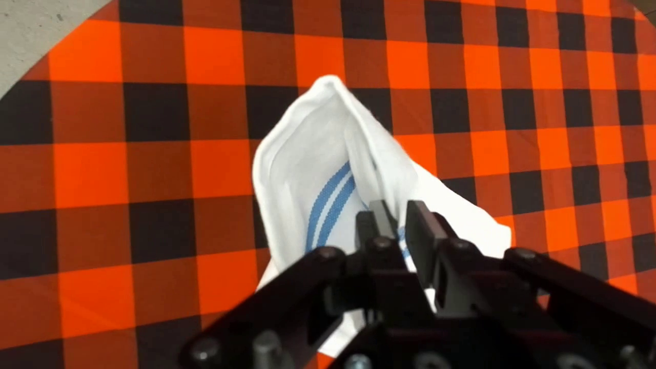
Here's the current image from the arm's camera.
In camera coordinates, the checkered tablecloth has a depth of 9.6 inches.
